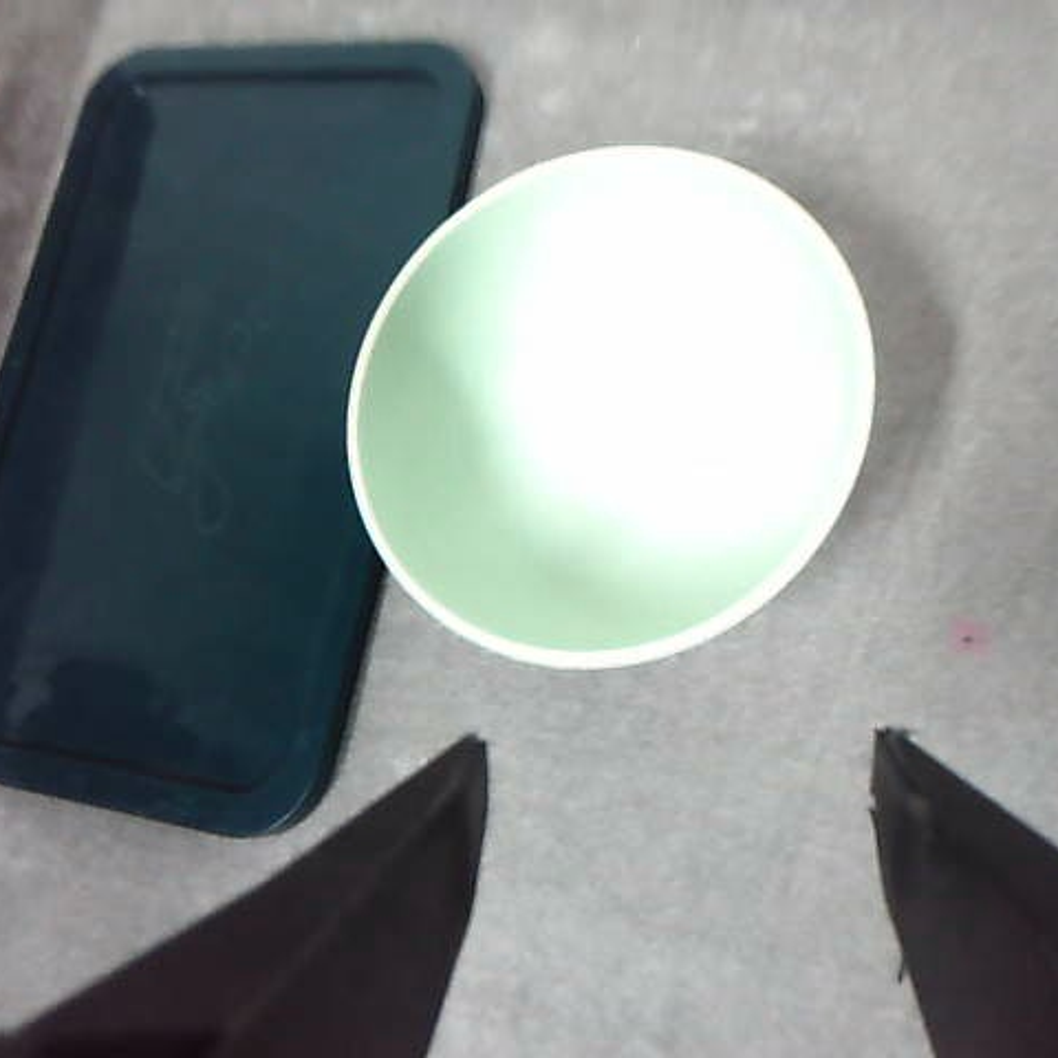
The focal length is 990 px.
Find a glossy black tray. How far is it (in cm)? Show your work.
Position in the image: (179, 419)
Edge pixels: (112, 807), (278, 44)
Apparent size = sqrt((278 - 112)^2 + (807 - 44)^2) = 781 px
Physical size: about 26.5 cm
Distance from the camera = focal length * physical size / apparent size = 990 * 26.5 / 781 = 33.6 cm
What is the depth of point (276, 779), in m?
0.295
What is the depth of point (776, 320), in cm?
28.5
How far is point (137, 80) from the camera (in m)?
0.374
